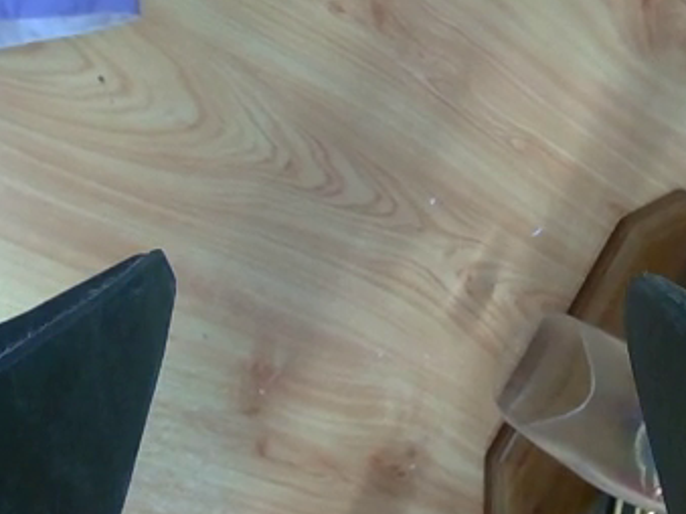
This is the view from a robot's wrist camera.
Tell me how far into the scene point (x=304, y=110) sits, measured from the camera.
35.2 cm.
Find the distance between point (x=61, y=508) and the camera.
11.0 cm.
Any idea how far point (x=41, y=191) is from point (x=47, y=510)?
23.7 cm.
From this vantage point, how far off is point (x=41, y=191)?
32.1 cm.
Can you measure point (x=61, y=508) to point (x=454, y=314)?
30.3 cm.
